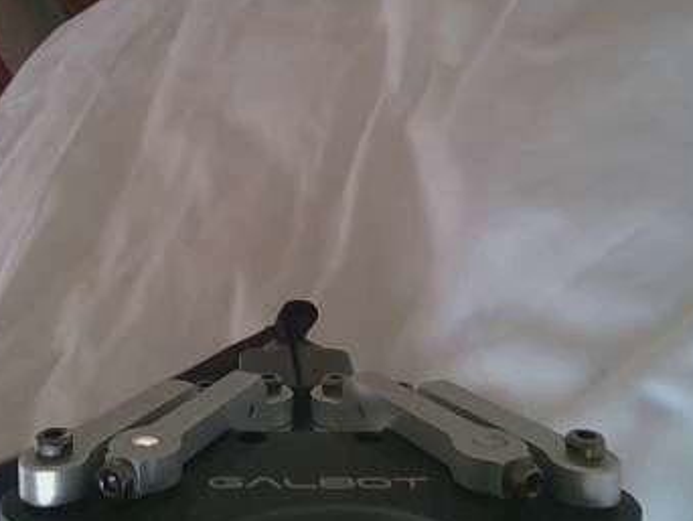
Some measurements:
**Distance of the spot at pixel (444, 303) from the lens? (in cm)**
38 centimetres

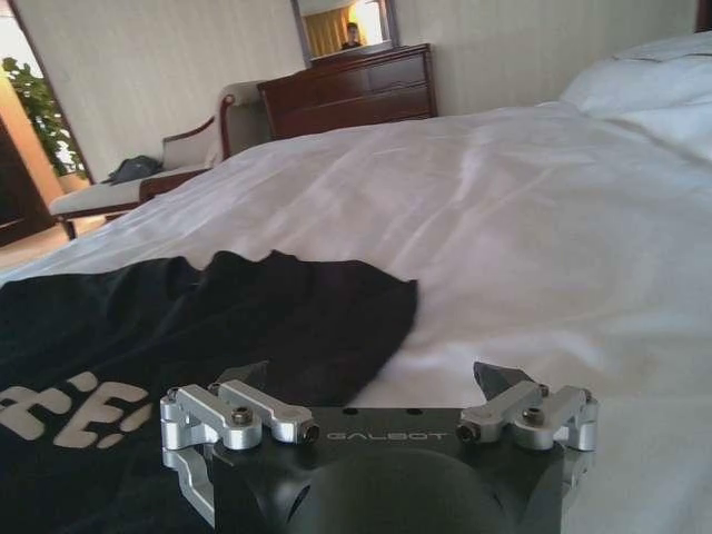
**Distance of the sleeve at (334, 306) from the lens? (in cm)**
37 centimetres

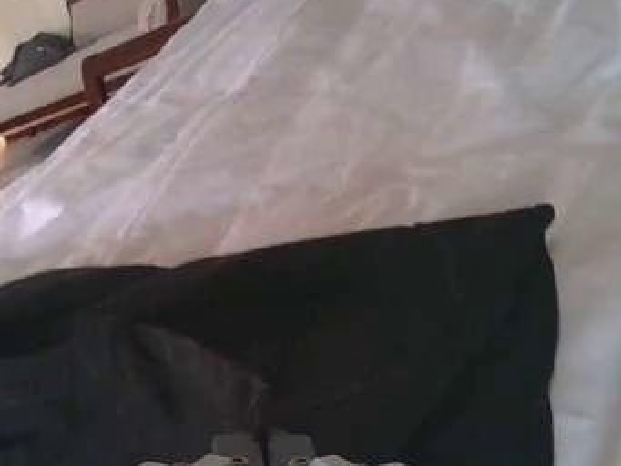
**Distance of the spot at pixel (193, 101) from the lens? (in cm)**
90 centimetres

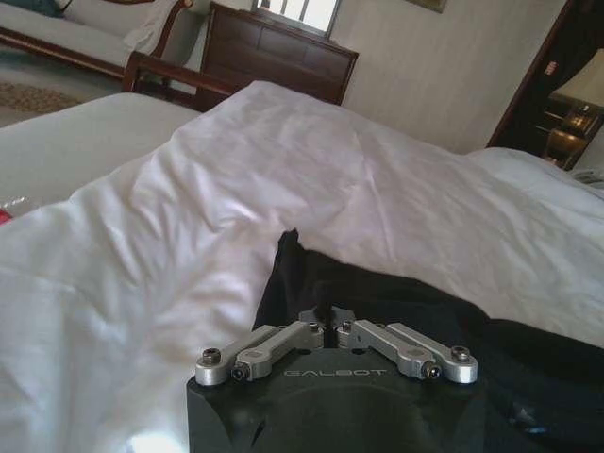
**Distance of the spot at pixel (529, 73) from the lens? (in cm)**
325 centimetres

